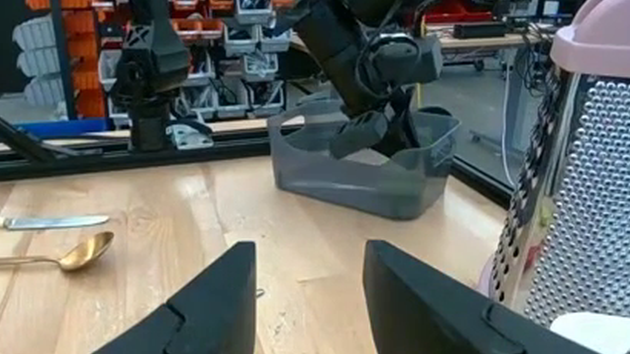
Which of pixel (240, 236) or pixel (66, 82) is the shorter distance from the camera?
pixel (240, 236)
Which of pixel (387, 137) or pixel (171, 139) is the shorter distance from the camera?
pixel (387, 137)
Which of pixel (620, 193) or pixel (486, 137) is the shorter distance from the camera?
pixel (620, 193)
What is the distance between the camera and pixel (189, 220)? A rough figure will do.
514 millimeters
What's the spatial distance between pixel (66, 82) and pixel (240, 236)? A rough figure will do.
2407 millimeters
